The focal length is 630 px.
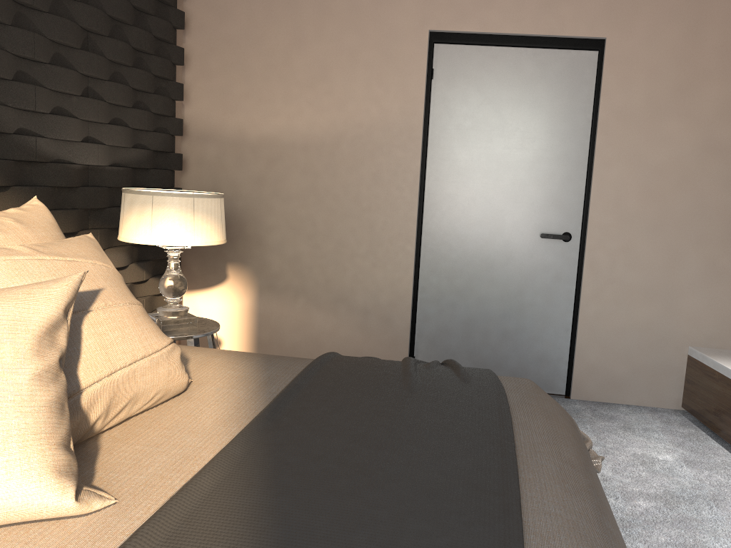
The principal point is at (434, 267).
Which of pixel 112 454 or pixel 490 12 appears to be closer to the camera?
pixel 112 454

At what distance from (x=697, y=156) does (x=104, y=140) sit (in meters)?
3.09

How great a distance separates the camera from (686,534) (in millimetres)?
2318

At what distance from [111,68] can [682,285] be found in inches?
126

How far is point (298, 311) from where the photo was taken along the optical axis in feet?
12.7

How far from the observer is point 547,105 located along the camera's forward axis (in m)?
3.63

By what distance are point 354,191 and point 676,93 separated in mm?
1916

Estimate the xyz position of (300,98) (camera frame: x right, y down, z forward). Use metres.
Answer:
(-0.79, -1.01, 3.72)

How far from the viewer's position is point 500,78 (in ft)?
11.9

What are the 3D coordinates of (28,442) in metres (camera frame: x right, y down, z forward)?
(-0.65, 0.28, 1.00)

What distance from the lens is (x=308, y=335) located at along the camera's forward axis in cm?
390

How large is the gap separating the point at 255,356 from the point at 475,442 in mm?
936

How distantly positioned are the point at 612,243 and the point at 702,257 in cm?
51

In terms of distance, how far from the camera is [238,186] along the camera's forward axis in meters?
3.83

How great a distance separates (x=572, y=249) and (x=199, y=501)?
2.94 m

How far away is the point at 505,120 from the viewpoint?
3664 millimetres

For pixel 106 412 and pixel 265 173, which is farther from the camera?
pixel 265 173

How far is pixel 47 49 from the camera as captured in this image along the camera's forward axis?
2.54 m

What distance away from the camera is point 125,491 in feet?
3.76

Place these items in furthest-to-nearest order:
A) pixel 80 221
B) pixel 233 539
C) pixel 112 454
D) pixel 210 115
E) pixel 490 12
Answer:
1. pixel 210 115
2. pixel 490 12
3. pixel 80 221
4. pixel 112 454
5. pixel 233 539

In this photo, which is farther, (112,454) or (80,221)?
(80,221)

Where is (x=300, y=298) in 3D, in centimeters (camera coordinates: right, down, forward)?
(-83, 19, 388)

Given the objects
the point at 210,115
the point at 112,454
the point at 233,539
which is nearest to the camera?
the point at 233,539
